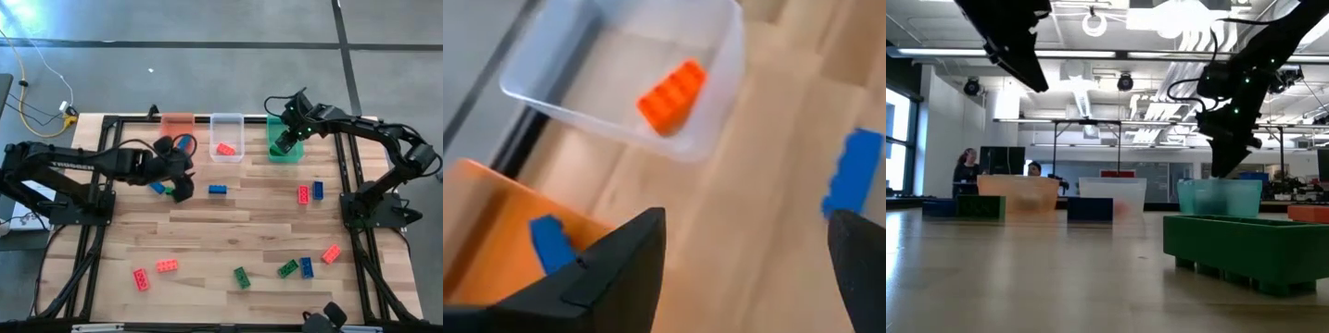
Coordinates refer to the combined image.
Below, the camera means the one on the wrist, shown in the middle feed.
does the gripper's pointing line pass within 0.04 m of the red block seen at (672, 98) no
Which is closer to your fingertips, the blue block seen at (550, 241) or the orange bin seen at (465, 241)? blue block
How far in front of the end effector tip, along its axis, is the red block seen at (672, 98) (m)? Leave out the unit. 0.237
